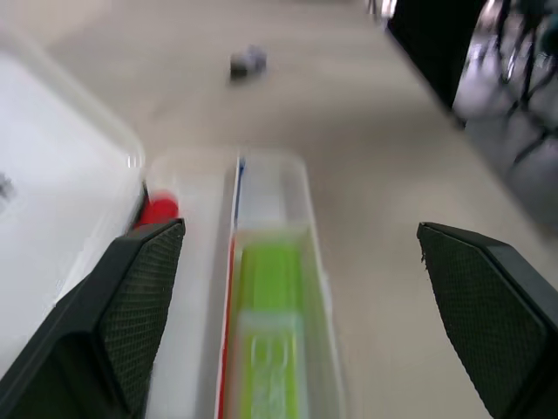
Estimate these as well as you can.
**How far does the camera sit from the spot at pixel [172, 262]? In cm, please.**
approximately 9.4 cm

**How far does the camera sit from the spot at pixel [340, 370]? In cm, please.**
approximately 11.9 cm

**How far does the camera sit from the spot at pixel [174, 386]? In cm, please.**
approximately 11.2 cm

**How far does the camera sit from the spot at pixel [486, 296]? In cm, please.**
approximately 7.0 cm

